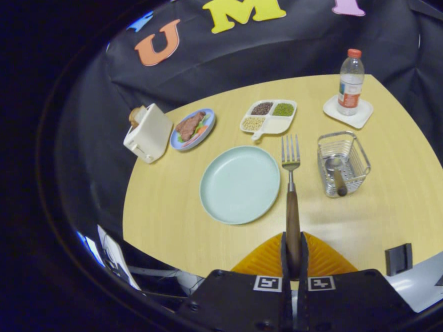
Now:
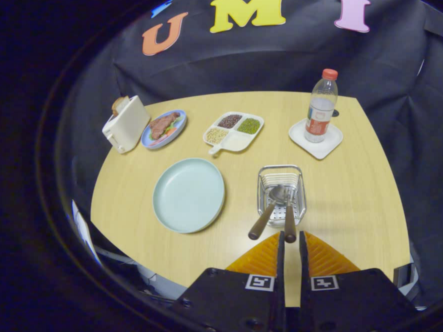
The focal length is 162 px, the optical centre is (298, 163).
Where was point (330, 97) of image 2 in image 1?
[358, 73]
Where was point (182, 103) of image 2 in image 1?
[203, 103]
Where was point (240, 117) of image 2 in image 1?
[271, 104]
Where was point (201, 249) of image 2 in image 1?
[263, 238]
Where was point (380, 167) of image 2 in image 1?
[412, 132]
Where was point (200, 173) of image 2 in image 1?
[248, 159]
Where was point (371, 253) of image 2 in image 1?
[425, 208]
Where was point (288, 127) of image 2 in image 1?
[321, 105]
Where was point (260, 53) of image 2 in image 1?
[270, 45]
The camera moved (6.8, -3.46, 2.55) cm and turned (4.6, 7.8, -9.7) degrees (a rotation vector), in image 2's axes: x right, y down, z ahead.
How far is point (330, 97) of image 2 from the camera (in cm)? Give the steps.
Match in image 1: (358, 73)
Lens distortion: too large to triangulate
Depth ~ 31.7 cm
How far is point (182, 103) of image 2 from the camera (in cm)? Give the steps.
Match in image 1: (203, 103)
Lens distortion: too large to triangulate
Depth ~ 56.1 cm
